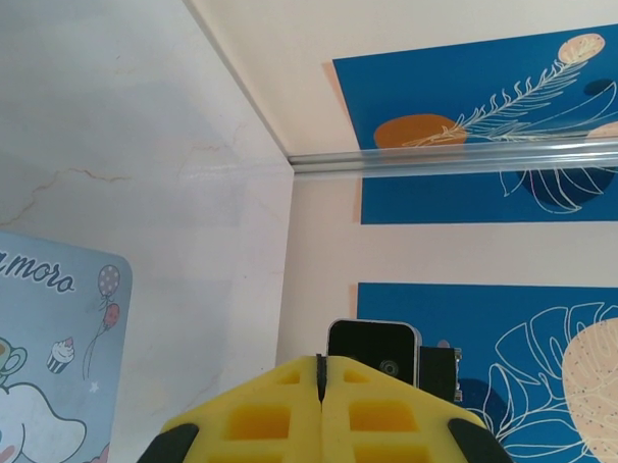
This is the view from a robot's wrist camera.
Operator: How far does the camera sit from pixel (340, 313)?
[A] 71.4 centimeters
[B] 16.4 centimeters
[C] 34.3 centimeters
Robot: [A] 71.4 centimeters
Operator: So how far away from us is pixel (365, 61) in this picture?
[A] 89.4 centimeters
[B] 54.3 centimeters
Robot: [B] 54.3 centimeters
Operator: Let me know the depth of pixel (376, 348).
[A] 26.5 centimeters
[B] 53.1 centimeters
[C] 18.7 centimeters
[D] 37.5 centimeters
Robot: [C] 18.7 centimeters
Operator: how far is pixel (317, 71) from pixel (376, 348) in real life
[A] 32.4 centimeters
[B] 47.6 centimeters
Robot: [B] 47.6 centimeters
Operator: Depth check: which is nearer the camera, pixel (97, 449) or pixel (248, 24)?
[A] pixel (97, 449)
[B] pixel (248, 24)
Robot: [A] pixel (97, 449)
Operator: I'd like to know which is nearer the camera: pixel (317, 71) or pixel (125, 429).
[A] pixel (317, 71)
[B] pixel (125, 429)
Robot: [B] pixel (125, 429)
